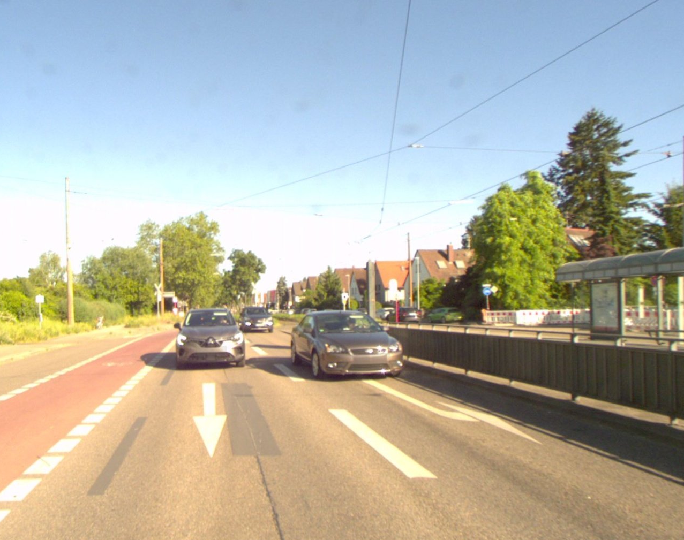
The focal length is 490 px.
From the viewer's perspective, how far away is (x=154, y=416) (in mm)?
7011

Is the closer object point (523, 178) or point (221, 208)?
point (221, 208)

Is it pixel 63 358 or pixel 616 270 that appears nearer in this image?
pixel 63 358

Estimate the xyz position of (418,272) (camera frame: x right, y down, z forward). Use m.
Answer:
(10.14, 0.69, 78.49)

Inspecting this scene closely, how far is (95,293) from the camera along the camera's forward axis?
53.6 meters

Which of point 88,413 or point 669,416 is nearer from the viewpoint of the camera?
point 669,416

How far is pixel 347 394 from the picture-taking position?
9346 mm

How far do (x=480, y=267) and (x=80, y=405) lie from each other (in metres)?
41.6

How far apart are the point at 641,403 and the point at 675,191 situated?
5822cm

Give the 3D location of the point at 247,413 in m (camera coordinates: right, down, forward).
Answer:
(-1.49, 2.25, 7.37)

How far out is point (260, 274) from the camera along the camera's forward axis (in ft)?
214

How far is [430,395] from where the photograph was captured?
9.38 meters

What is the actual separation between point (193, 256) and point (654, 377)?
72796 mm

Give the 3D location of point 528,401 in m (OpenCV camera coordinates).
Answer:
(2.74, 2.07, 8.48)

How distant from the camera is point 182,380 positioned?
1071cm

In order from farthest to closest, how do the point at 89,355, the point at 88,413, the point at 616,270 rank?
the point at 616,270 > the point at 89,355 > the point at 88,413

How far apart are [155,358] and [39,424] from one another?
30.9 feet

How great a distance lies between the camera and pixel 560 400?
7875mm

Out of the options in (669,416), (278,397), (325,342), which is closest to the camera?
(669,416)

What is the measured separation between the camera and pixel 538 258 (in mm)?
45803

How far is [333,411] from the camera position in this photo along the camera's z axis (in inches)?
305

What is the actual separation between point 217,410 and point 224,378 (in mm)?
3477

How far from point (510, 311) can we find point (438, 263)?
3648 cm
